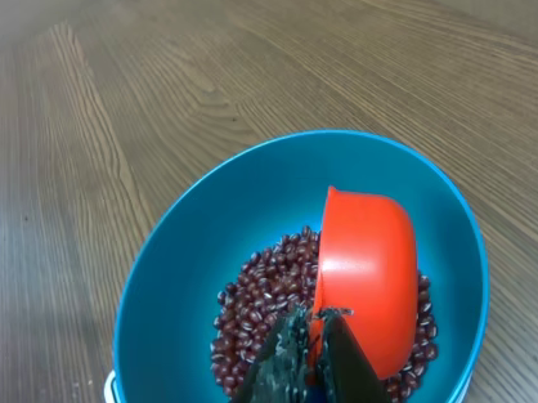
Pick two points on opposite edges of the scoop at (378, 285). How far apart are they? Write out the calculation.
Actual size ≈ 3.1 cm
Endpoints: (317, 279), (416, 289)
Apparent size = √((416 − 317)² + (289 − 279)²) = 100 px
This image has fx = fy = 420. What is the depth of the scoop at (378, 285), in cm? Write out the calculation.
Depth = focal length × actual size / apparent size = 420 × 3.1 / 100 = 13.0 cm
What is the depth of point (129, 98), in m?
0.52
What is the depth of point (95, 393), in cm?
28.3
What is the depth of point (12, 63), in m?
0.70
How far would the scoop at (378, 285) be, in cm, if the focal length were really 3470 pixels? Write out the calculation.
Depth = focal length × actual size / apparent size = 3470 × 3.1 / 100 = 107.6 cm
